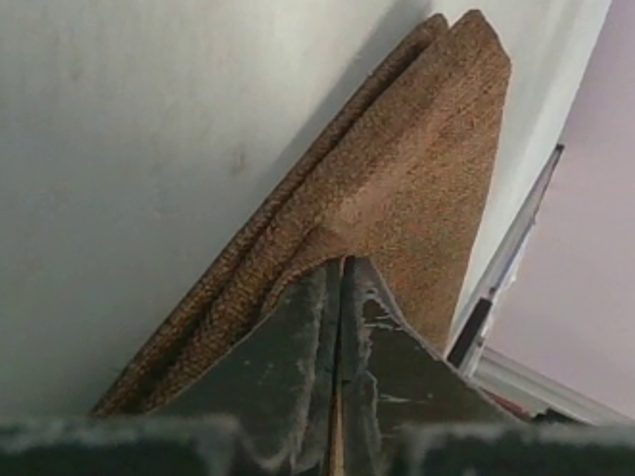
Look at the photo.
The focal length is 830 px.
Operator: In this picture, how far from the camera is the spot at (110, 152) in inches? Answer in JSON.
Robot: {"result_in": 3.3}
Operator: Estimate depth: the spot at (603, 206). Use inches. Answer in JSON.
Robot: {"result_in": 30.7}
Operator: Need depth of the spot at (632, 250) from the camera. Use inches. Answer in JSON.
Robot: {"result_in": 31.1}
Operator: Can you tell how far the spot at (611, 89) is from the camera in inches? Answer in JSON.
Robot: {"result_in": 28.0}
Operator: Which of the spot at (27, 10) or the spot at (236, 244) is the shorter distance from the camera? Answer in JSON.
Robot: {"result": "spot at (27, 10)"}
Operator: Work out how far the spot at (110, 152) is from the spot at (632, 250). Use inches. Answer in JSON.
Robot: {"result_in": 30.6}
